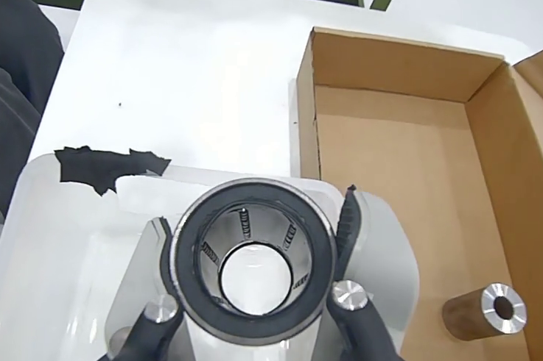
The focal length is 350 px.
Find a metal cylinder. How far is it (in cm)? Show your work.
Position in the image: (488, 312)
Opposite edges: (443, 317), (525, 305)
Span in the image = sqrt((525 - 443)^2 + (317 - 305)^2) = 83 px
True span ≈ 6.2 cm
Distance = focal length * true span / span in the image = 350 * 6.2 / 83 = 26.1 cm
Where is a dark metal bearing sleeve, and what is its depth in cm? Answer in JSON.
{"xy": [281, 204], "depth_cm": 11.2}
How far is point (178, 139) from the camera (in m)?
0.342
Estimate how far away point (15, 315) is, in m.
0.208
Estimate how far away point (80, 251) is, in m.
0.284
